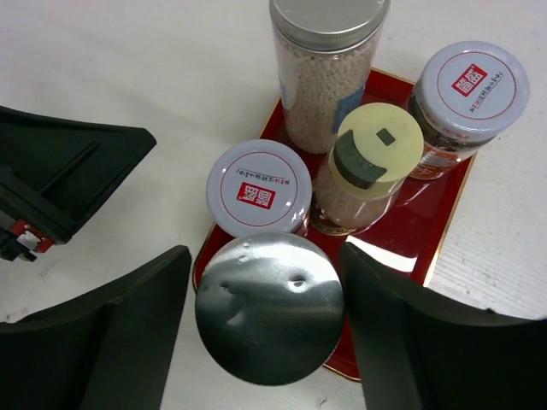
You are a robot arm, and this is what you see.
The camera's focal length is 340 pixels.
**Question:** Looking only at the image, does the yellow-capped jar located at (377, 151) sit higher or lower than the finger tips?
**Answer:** higher

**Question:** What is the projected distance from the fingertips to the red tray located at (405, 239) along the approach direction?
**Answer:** 2.9 inches

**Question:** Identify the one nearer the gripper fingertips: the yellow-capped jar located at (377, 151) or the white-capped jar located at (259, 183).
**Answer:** the white-capped jar

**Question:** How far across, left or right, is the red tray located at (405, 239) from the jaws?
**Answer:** right: 4.4 inches

